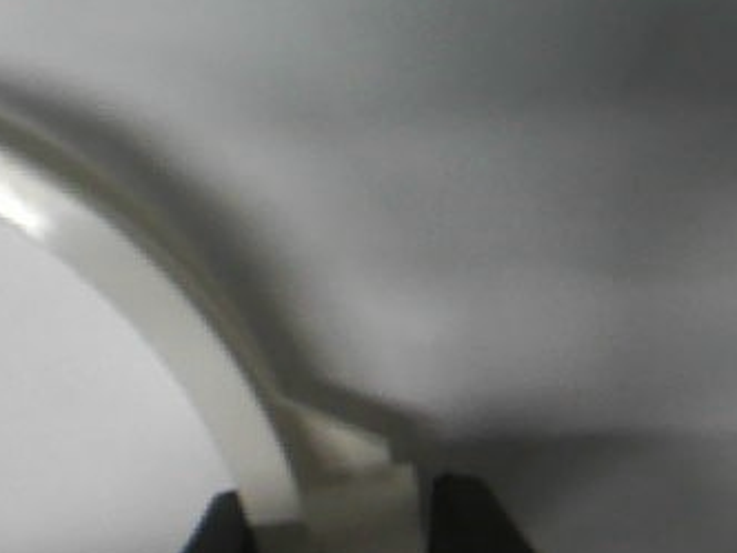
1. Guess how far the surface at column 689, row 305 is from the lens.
about 123 millimeters
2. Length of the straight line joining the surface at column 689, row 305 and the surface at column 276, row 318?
about 46 millimeters
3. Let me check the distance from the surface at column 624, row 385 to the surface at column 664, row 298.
about 11 millimeters
